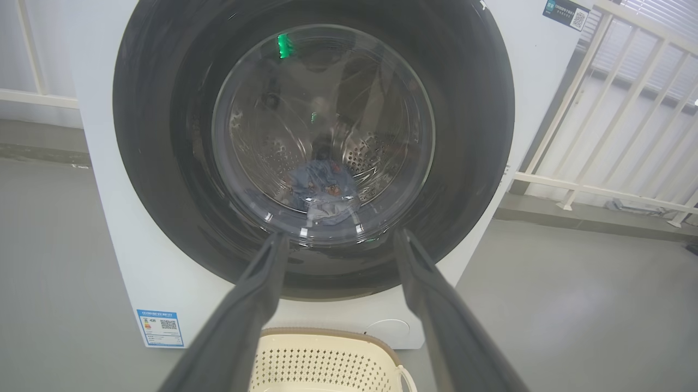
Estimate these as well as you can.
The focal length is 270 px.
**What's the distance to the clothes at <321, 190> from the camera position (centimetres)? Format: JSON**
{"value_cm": 53.2}

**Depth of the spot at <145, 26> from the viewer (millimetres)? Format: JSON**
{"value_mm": 243}

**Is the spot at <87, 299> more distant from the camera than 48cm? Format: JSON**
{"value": true}

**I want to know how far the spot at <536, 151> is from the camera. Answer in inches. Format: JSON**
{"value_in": 57.5}

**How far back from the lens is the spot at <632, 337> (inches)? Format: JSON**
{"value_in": 33.1}

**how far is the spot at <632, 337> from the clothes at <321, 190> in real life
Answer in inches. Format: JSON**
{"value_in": 45.5}

